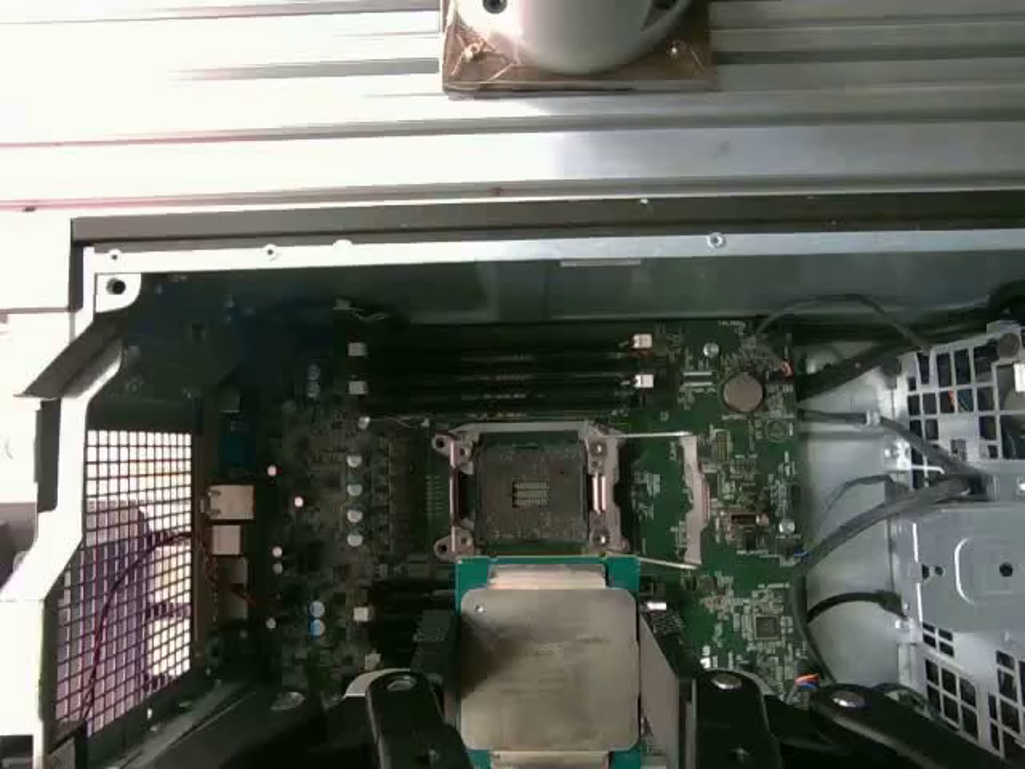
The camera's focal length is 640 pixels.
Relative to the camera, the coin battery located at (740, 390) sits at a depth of 33 cm.
